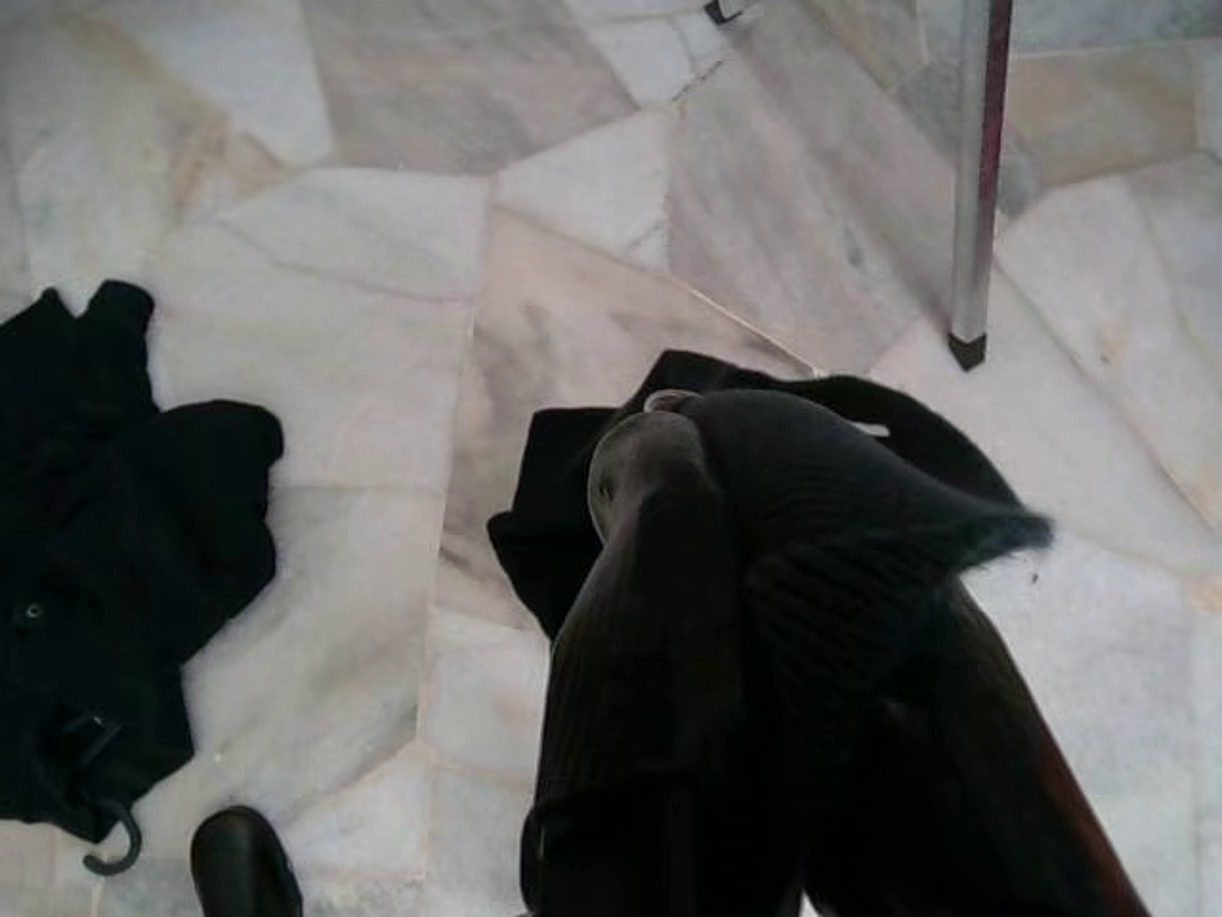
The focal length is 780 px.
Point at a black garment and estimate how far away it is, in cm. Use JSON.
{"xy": [138, 545], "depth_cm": 64.0}
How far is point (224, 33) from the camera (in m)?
0.812
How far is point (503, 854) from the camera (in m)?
0.620
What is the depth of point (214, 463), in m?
0.668
